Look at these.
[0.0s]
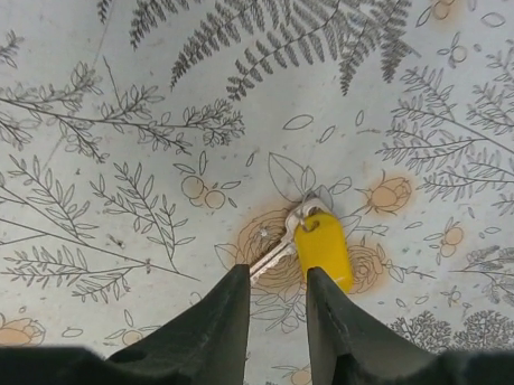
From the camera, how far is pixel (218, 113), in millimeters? 170
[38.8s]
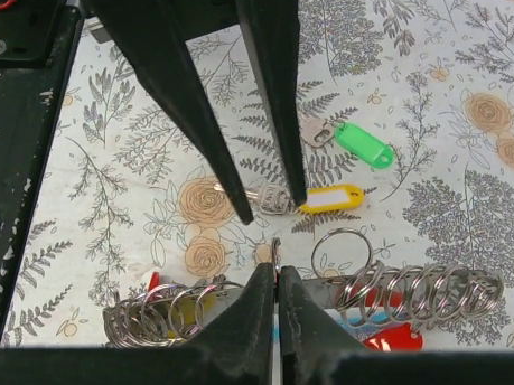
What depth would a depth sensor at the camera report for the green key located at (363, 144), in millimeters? 325
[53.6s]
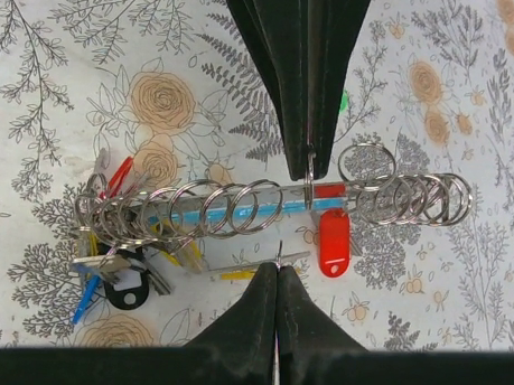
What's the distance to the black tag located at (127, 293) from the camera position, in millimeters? 229
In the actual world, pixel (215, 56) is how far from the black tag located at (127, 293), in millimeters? 161
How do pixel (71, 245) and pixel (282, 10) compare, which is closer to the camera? pixel (282, 10)
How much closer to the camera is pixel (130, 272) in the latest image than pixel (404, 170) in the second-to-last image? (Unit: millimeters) 98
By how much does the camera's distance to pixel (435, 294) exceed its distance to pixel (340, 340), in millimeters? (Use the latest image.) 254
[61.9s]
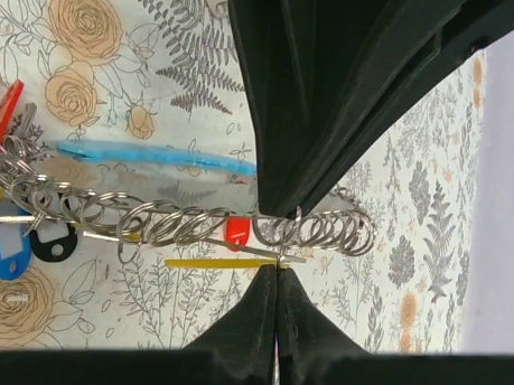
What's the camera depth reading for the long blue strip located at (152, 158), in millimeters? 263
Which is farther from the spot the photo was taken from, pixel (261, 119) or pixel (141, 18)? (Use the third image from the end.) pixel (261, 119)
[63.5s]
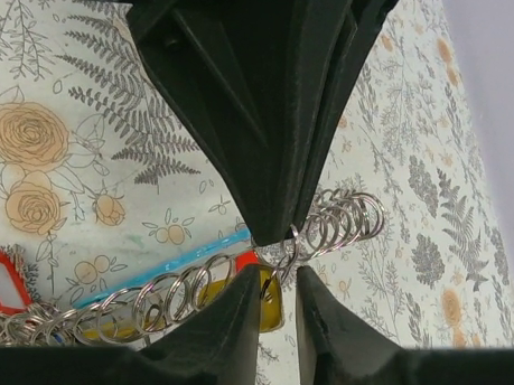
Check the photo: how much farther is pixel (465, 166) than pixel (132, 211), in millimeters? 313
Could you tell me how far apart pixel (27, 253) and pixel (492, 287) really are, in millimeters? 521
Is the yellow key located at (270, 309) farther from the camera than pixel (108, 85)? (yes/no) no
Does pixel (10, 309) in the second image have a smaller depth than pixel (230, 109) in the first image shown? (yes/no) no
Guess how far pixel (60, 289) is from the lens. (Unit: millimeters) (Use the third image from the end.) 224
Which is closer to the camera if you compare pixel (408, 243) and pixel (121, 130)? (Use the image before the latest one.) pixel (121, 130)
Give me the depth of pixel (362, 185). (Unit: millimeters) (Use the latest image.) 418
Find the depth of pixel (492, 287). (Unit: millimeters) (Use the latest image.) 529
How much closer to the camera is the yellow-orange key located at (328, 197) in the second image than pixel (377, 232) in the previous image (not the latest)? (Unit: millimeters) 142
